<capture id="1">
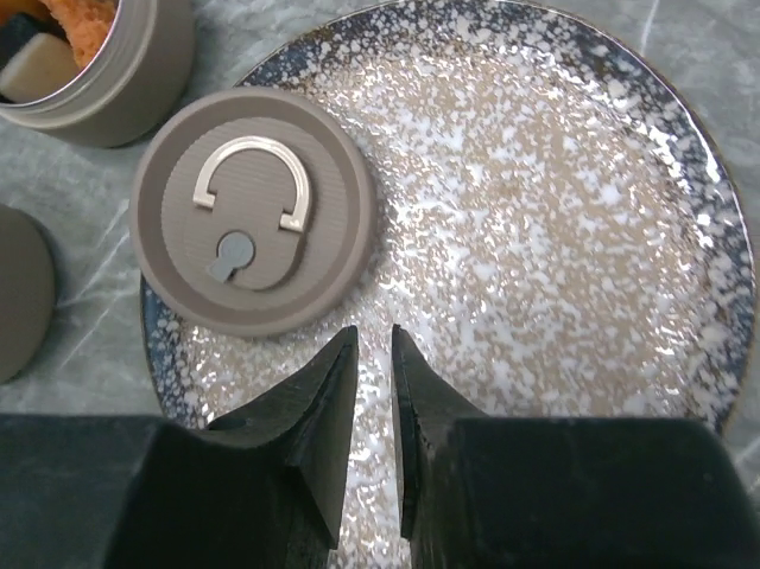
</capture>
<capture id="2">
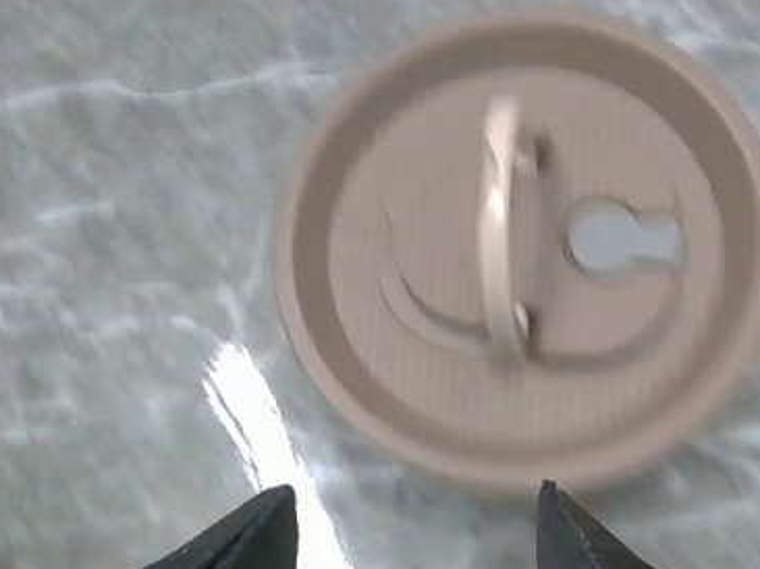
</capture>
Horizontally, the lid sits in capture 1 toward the left.
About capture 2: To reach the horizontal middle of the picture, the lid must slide left.
